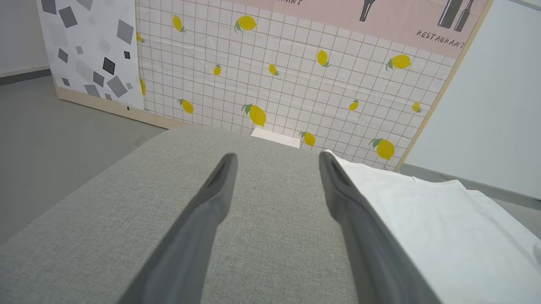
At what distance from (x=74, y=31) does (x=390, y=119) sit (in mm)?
1477

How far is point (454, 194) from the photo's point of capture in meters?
0.404

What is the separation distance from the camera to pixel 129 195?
0.862 feet

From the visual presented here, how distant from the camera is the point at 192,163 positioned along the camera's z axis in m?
0.343

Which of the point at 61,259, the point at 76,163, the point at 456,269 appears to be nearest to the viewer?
the point at 61,259

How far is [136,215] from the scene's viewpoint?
239 millimetres

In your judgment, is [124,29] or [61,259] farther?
[124,29]

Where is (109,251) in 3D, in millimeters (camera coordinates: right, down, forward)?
(-157, 106, 198)

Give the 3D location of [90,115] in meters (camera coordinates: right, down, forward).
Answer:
(-0.968, -0.156, 1.101)

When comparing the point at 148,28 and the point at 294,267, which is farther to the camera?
the point at 148,28

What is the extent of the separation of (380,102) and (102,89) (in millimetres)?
1344

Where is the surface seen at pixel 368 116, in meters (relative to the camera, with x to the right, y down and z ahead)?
(0.423, -0.118, 0.877)

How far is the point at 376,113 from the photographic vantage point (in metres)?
0.865

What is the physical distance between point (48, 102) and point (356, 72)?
164.8cm

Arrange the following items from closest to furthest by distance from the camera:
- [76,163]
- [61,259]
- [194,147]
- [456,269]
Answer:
[61,259] < [456,269] < [194,147] < [76,163]

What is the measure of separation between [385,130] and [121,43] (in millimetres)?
1231

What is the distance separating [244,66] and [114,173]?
0.699 m

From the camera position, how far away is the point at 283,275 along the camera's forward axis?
206mm

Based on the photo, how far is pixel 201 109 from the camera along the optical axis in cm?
101.0

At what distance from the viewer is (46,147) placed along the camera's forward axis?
85.4 cm

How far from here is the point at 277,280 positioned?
7.92 inches

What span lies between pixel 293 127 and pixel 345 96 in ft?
0.846

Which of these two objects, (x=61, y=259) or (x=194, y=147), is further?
(x=194, y=147)
